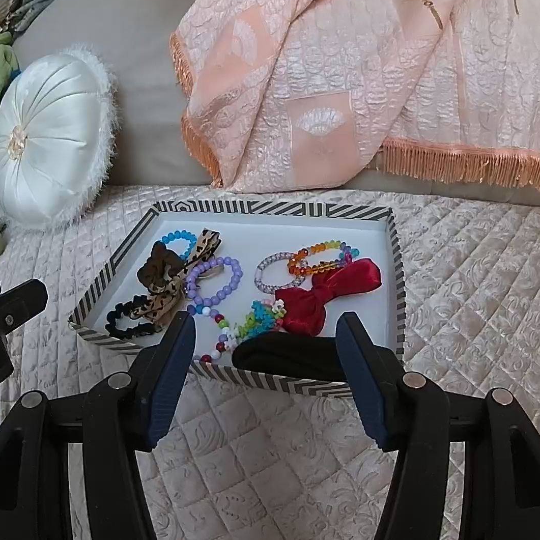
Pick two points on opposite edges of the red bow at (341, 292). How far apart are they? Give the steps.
True size ≈ 10.1 cm
Endpoints: (282, 318), (380, 277)
Size in the image = √((380 − 282)² + (318 − 277)²) = 106 px
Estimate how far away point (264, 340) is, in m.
0.24
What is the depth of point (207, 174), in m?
0.57
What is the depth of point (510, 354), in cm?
21.6
